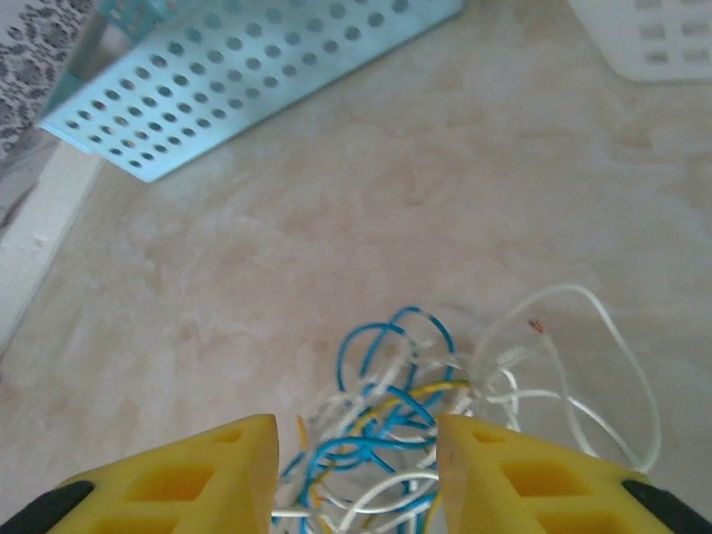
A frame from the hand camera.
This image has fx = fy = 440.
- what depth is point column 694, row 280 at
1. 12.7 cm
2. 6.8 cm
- 1
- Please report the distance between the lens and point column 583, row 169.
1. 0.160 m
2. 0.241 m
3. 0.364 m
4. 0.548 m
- 1
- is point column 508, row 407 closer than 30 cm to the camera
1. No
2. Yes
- 2
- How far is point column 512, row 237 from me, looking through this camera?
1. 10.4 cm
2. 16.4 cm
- 2
